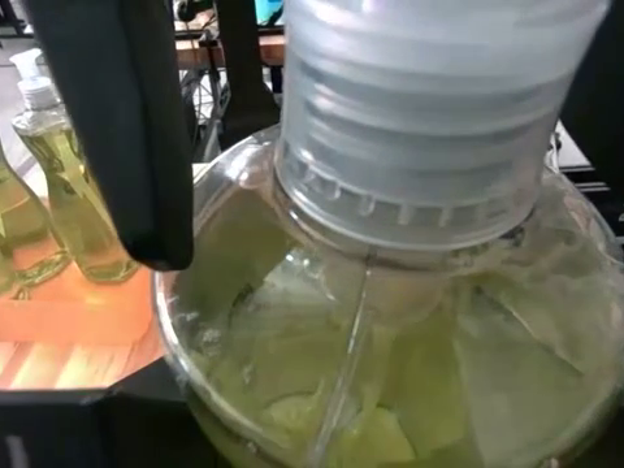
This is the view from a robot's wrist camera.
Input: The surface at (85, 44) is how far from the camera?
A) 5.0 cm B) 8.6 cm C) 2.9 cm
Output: A) 5.0 cm
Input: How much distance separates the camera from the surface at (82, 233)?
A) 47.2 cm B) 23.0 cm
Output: A) 47.2 cm
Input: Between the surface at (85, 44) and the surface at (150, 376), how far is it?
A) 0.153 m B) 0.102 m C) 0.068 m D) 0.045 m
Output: D) 0.045 m
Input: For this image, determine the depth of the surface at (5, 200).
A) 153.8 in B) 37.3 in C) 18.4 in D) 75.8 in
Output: C) 18.4 in
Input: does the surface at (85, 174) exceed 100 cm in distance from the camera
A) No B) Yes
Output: A) No
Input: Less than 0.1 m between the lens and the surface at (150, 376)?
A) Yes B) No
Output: A) Yes
